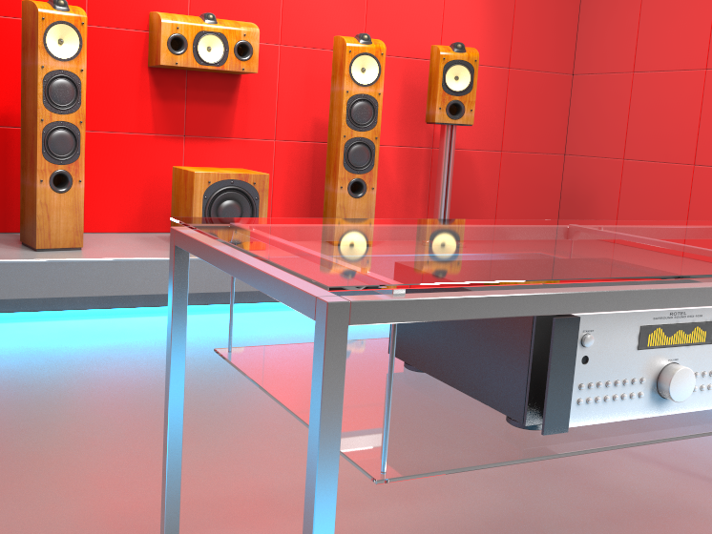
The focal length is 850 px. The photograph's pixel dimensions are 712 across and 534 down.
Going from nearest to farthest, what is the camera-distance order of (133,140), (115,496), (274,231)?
(274,231) < (115,496) < (133,140)

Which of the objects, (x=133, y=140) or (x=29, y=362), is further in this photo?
(x=133, y=140)

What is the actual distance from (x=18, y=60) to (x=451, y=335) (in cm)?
333

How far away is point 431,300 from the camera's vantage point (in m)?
0.87

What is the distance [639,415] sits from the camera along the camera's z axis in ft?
3.62

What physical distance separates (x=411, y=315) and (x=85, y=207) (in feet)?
11.6

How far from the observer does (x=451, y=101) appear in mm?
4344

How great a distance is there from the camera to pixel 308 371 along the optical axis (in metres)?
1.26

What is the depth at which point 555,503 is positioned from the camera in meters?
2.01

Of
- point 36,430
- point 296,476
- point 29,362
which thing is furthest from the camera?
point 29,362

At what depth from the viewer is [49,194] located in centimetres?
348

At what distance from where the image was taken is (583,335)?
103 cm

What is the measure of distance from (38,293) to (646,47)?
3.55 meters

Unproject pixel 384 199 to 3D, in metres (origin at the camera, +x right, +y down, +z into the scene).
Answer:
(0.16, -0.39, 4.89)

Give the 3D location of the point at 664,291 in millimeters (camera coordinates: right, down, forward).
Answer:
(364, 29, 1022)

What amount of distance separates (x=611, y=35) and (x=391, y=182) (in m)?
1.59

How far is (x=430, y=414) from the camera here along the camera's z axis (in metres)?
1.11

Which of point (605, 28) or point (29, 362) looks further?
point (605, 28)

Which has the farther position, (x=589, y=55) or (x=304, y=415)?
(x=589, y=55)

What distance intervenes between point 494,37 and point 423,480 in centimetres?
357

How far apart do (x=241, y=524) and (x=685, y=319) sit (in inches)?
41.7

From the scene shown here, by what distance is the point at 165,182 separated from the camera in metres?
4.26

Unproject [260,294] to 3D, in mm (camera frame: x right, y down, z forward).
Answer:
(-453, 128, 3976)
